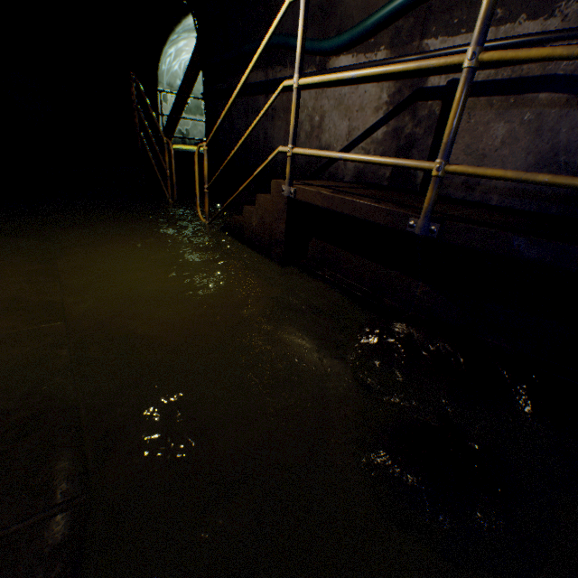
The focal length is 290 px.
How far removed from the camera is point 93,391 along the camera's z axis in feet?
5.07

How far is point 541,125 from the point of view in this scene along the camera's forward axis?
2.19 meters

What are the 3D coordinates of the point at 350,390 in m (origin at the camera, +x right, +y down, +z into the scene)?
(0.37, 0.61, 1.73)

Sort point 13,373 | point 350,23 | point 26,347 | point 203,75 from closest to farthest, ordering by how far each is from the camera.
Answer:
point 13,373
point 26,347
point 350,23
point 203,75

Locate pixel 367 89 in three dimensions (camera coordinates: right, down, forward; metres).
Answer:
(0.87, -2.23, 3.23)

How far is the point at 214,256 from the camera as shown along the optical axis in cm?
353

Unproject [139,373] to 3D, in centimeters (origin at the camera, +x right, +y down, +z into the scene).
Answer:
(-88, 49, 169)

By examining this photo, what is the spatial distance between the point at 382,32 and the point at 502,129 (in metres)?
1.65

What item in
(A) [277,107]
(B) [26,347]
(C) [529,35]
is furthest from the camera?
(A) [277,107]

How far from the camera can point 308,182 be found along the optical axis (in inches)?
107

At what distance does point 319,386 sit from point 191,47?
50.6 ft

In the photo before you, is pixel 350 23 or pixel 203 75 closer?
pixel 350 23

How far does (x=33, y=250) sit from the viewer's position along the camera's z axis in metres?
2.82

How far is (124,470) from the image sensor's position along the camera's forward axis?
1.20m

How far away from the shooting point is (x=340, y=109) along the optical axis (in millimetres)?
3566

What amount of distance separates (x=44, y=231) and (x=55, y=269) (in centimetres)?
126

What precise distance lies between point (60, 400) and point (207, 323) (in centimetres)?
101

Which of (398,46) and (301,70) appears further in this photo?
(398,46)

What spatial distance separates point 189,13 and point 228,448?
11883 millimetres

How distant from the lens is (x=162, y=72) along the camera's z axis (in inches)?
475

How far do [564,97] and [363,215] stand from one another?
1727 mm

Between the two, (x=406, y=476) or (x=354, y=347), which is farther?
(x=354, y=347)

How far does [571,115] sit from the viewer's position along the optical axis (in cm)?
209
